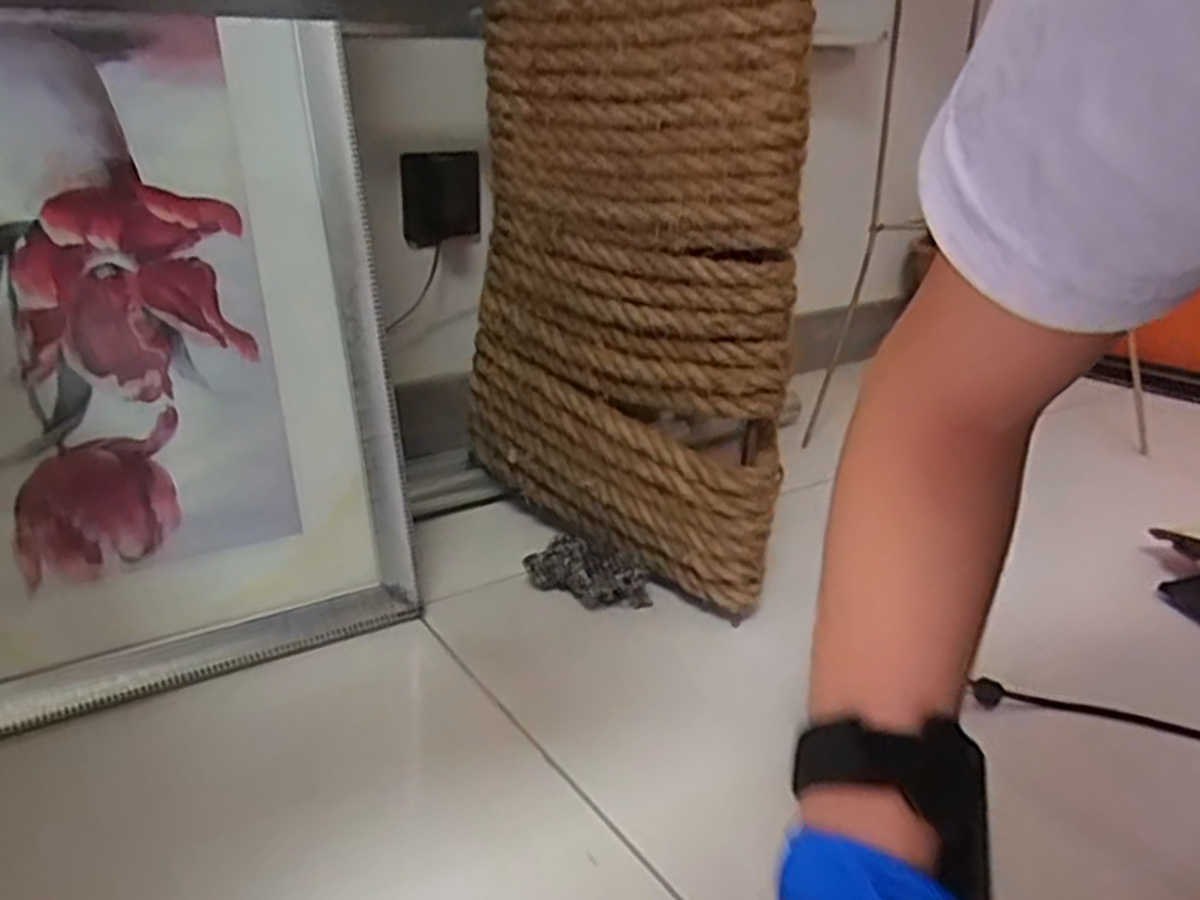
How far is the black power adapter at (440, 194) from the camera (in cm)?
93.9
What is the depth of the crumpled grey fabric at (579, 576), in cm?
70.4
